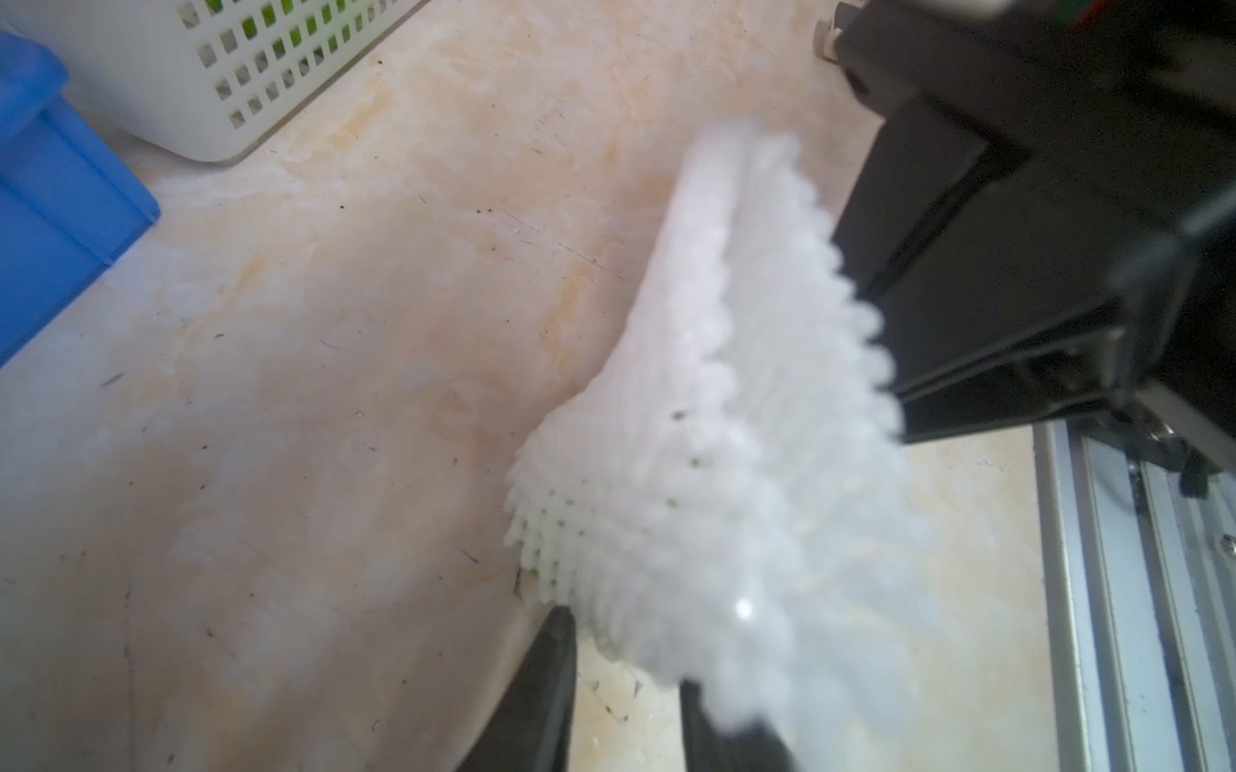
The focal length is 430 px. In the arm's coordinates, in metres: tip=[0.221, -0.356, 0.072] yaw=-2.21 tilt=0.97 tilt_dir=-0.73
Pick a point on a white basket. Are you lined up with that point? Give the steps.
White basket: pixel (195, 71)
Going straight down, the gripper lands at: (602, 629)
Offset right in the picture ≈ -0.163 m
Offset up in the picture ≈ 0.176 m
Picture right, in the arm's axes = (cos(yaw), sin(yaw)) = (cos(-2.21), sin(-2.21)) = (-0.597, -0.803)
Picture up, in the arm's axes = (-sin(yaw), cos(yaw)) = (0.803, -0.597)
Move = offset right × picture right + offset up × picture up = -0.163 × (-0.597, -0.803) + 0.176 × (0.803, -0.597) = (0.239, 0.026) m
Target = tip + move = (0.221, -0.356) + (0.239, 0.026) = (0.460, -0.330) m
Length of the move = √(0.239² + 0.026²) = 0.240 m
Lined up (within 0.02 m)? 0.240 ≥ 0.02, so no
